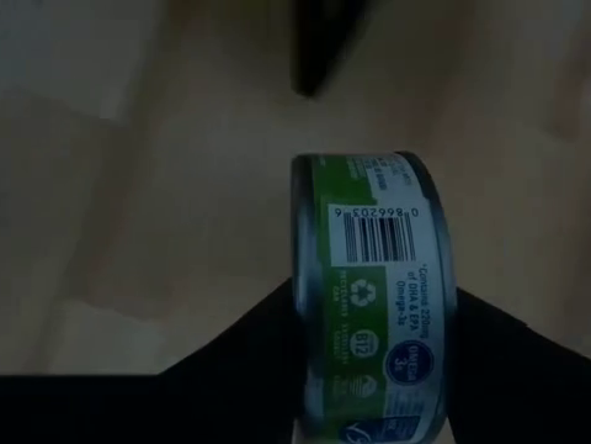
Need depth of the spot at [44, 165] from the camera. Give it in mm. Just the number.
173
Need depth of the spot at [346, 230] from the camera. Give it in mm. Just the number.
83
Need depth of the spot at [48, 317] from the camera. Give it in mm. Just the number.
175
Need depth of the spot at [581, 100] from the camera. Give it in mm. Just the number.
210
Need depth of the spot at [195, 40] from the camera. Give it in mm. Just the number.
180
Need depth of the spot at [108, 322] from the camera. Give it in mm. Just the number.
178
